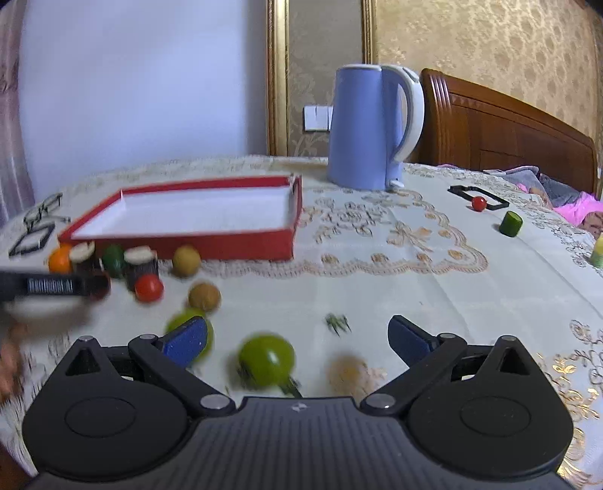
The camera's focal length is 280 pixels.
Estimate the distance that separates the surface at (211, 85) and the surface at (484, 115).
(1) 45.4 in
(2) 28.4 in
1
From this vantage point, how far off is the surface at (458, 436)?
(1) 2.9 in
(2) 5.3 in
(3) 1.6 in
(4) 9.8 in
3
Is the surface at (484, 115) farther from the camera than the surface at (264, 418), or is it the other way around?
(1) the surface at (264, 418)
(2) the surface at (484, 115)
2
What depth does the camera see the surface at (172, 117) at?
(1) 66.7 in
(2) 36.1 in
2
